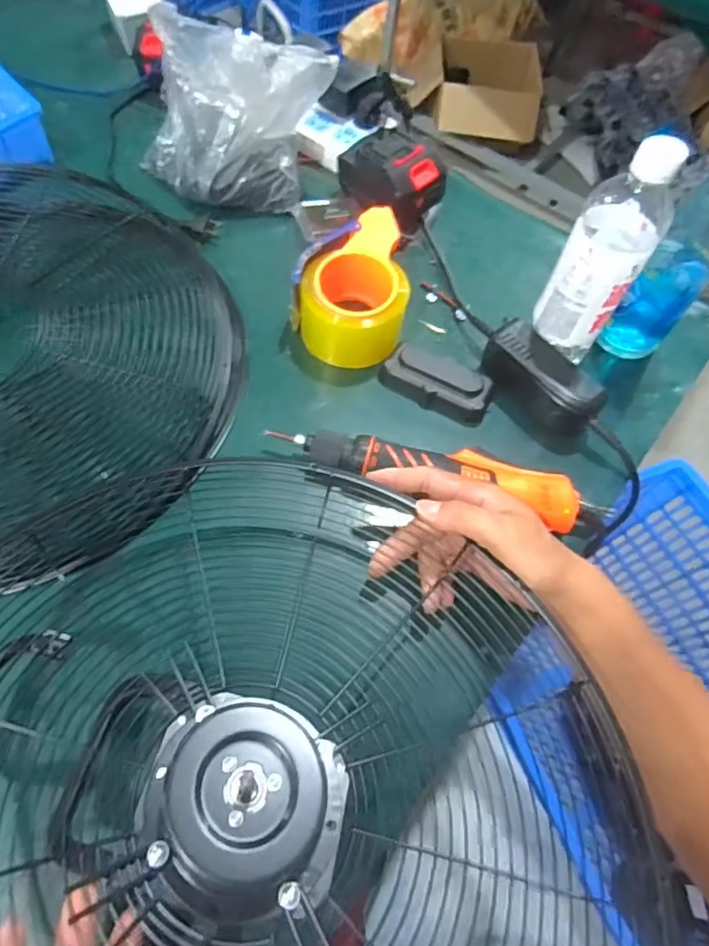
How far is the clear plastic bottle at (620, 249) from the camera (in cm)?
48.5
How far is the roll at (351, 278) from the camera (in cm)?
58.4
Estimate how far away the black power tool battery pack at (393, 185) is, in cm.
65.4
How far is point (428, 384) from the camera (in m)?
0.542
